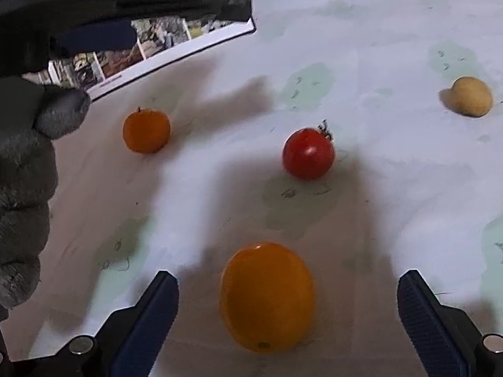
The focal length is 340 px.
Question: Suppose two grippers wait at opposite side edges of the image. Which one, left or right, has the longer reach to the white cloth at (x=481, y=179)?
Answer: Left

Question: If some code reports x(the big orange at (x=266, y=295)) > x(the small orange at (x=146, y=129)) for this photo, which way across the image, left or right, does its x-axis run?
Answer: Right

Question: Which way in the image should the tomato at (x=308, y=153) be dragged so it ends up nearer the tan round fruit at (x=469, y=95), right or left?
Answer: Right

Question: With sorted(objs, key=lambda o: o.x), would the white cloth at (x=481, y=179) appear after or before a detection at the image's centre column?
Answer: After

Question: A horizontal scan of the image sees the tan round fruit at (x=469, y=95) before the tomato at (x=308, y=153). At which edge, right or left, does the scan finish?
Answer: Left

